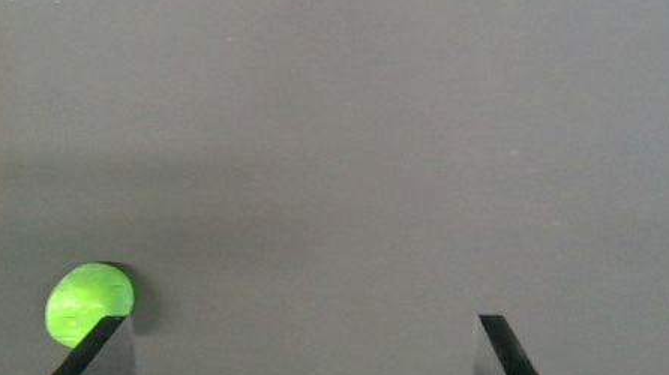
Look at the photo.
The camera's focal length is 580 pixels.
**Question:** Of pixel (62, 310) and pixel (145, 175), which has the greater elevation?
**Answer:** pixel (62, 310)

